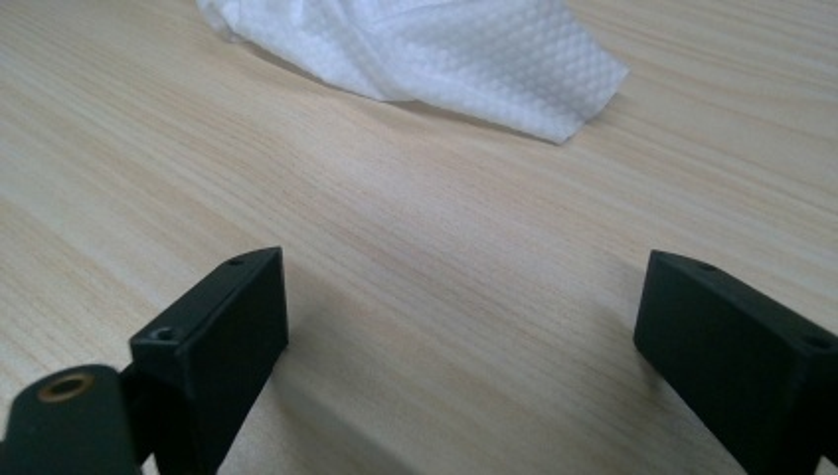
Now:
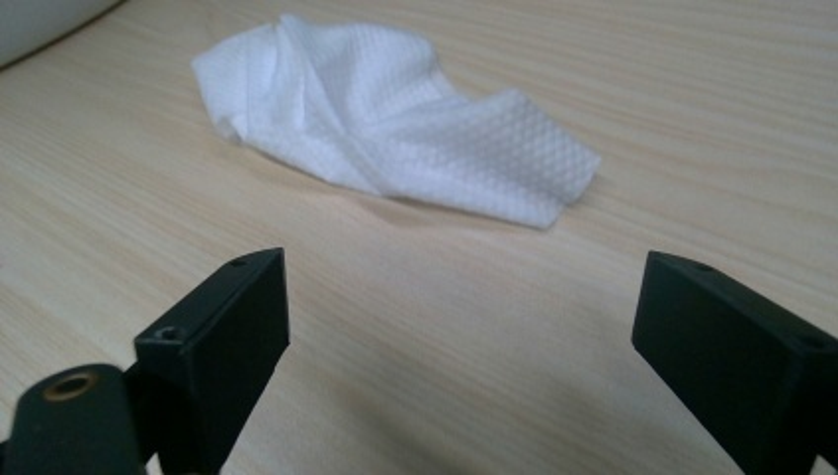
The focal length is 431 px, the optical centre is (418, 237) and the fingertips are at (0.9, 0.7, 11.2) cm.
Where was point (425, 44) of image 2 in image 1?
out of view
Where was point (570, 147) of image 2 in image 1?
[595, 54]
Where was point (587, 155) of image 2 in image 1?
[614, 65]
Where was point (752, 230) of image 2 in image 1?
[786, 159]
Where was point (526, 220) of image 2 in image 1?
[541, 133]
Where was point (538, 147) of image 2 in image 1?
[561, 50]
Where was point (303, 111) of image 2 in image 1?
[302, 3]
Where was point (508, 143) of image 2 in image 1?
[529, 44]
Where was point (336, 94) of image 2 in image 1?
out of view
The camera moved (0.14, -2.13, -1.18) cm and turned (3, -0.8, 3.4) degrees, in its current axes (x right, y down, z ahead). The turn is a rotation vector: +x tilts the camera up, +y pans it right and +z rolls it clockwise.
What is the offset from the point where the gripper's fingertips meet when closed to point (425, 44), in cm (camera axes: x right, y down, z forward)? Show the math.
Same point in image 1: out of view, so can't triangulate
Depth by eye: about 18.3 cm
Right of the camera = (x - centre x) * depth / focal length = (425 - 418) * 18.3 / 431 = 0.3 cm
Down from the camera = (y - centre y) * depth / focal length = (44 - 237) * 18.3 / 431 = -8.2 cm
From the fingertips = (right, down, depth) - fingertips = (0.3, -8.2, 18.3) - (0.9, 0.7, 11.2) = (-0.6, -8.9, 7.1) cm
Would the fingertips close on that exact spot? no
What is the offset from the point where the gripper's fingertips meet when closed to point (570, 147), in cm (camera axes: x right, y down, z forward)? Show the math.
Same point in image 1: (595, 54)
Lens distortion: small
With the camera's turn undone = (595, 54) rotated by (-3, 0.8, -3.4) degrees = (588, 69)
Disparity in y = 69 - 147 = -78 px
Pixels from centre = 69 - 237 = -168 px
Depth = (focal length * move down - pixels from centre * move ahead) / disparity = (431 * (-2.13) - (-168) * (-1.18)) / (-78) = (-918.03 - 198.24) / (-78) = -1116.27 / (-78) = 14.3 cm
Right of the camera = (x - centre x) * depth / focal length = (570 - 418) * 14.3 / 431 = 5.0 cm
Down from the camera = (y - centre y) * depth / focal length = (147 - 237) * 14.3 / 431 = -3.0 cm
From the fingertips = (right, down, depth) - fingertips = (5.0, -3.0, 14.3) - (0.9, 0.7, 11.2) = (4.1, -3.7, 3.1) cm
Would the fingertips close on that exact spot? no
